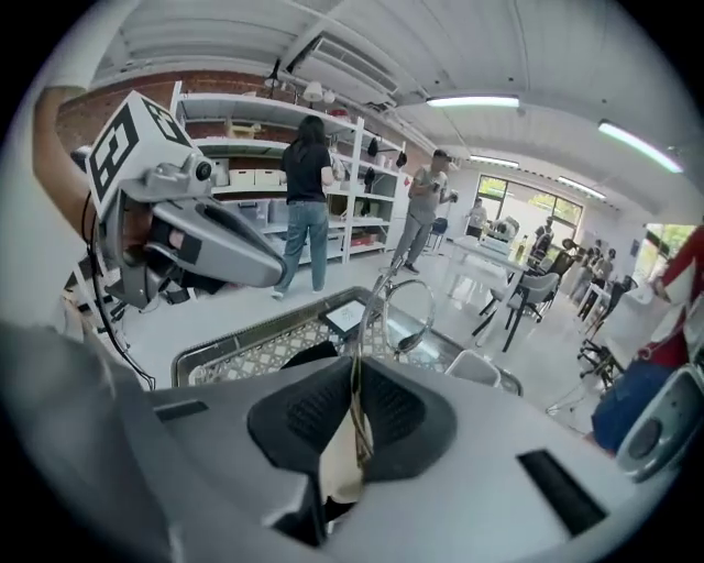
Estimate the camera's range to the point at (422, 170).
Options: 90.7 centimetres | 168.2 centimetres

168.2 centimetres

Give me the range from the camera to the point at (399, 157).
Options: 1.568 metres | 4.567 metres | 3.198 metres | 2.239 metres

2.239 metres

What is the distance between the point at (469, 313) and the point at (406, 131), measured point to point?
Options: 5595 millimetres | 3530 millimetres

3530 millimetres

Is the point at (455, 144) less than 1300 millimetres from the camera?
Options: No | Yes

No

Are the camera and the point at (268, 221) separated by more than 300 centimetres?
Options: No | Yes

No

